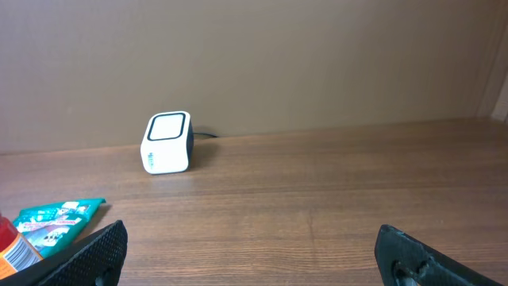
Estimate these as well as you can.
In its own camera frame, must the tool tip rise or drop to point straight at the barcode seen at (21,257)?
down
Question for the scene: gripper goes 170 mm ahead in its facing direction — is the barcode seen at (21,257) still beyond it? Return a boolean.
false
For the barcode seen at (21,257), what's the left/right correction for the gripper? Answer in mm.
left: 190
